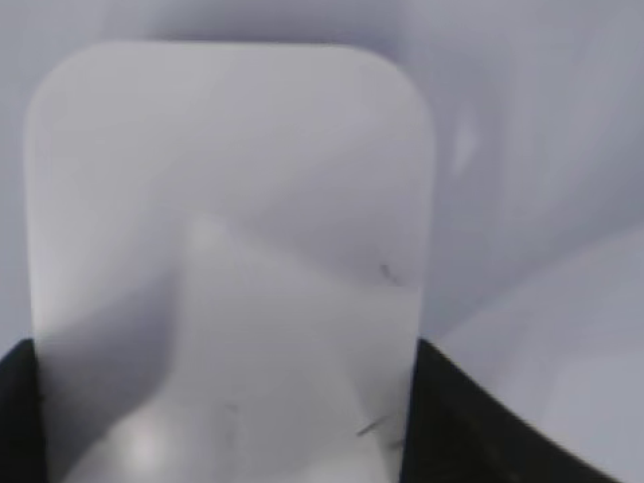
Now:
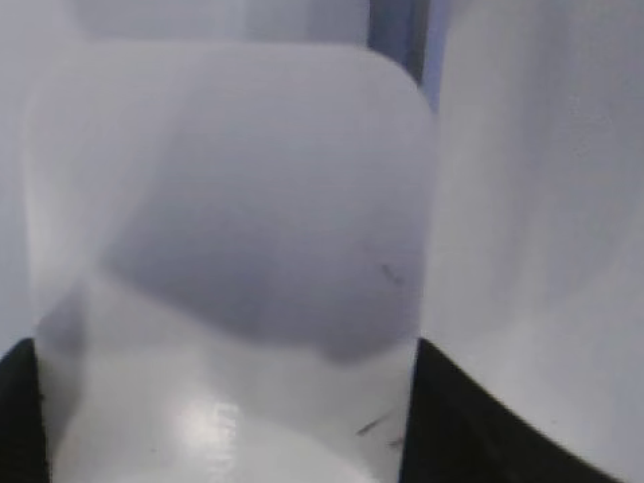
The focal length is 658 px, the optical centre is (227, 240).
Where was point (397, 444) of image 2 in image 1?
moved
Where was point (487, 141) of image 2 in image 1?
out of view
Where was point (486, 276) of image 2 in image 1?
out of view
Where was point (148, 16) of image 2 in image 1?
out of view
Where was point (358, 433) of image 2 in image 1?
moved
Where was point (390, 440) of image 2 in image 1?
moved
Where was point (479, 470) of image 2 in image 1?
on the gripper
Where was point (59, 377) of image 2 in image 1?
moved
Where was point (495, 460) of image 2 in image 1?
on the gripper
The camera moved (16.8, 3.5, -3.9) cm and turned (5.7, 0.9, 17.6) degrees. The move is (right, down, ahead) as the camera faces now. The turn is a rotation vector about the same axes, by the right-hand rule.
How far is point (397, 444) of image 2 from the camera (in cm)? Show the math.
In image 1: it moved, so can't triangulate
Depth by eye: about 11.1 cm
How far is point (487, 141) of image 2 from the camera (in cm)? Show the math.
In image 1: out of view, so can't triangulate
Depth by eye: about 17.1 cm
